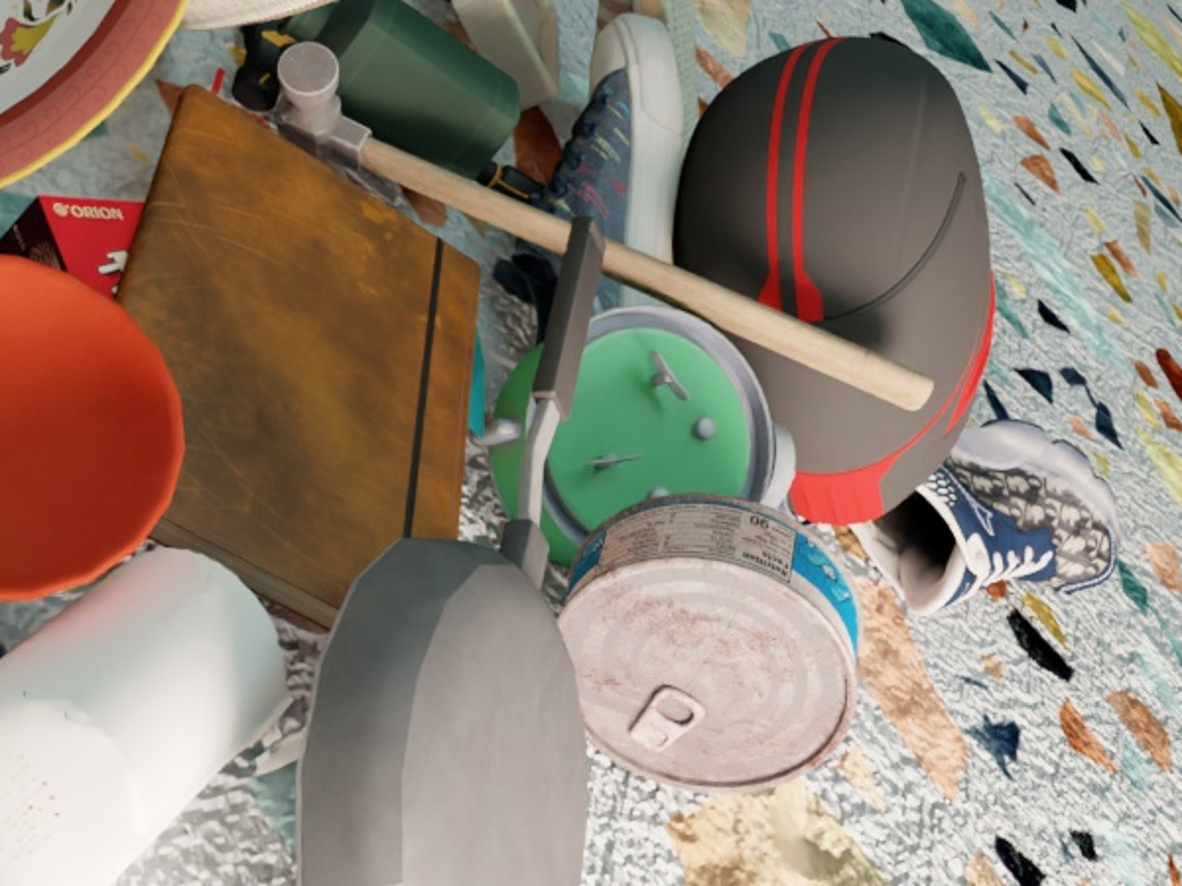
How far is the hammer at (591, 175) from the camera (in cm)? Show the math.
Edge pixels: (271, 110), (685, 150)
Real size parallel to the image plane ≈ 22.7 cm
Size in pixels = √((685 - 271)² + (150 - 110)²) = 416 px
Focal length ≈ 1810 px
Distance = focal length × real size / size in pixels = 1810 × 22.7 / 416 = 98.8 cm
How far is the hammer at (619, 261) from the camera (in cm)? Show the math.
Edge pixels: (279, 62), (910, 410)
Real size parallel to the image plane ≈ 33.8 cm
Size in pixels = √((910 - 279)² + (410 - 62)²) = 721 px
Distance = focal length × real size / size in pixels = 1810 × 33.8 / 721 = 84.9 cm
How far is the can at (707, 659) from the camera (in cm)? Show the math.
Edge pixels: (557, 625), (858, 625)
Real size parallel to the image plane ≈ 12.8 cm
Size in pixels = 858 - 557 = 301 px
Distance = focal length × real size / size in pixels = 1810 × 12.8 / 301 = 77.0 cm
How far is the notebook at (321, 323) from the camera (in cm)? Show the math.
Edge pixels: (261, 117), (265, 601)
Real size parallel to the image plane ≈ 19.9 cm
Size in pixels = √((265 - 261)² + (601 - 117)²) = 484 px
Distance = focal length × real size / size in pixels = 1810 × 19.9 / 484 = 74.4 cm
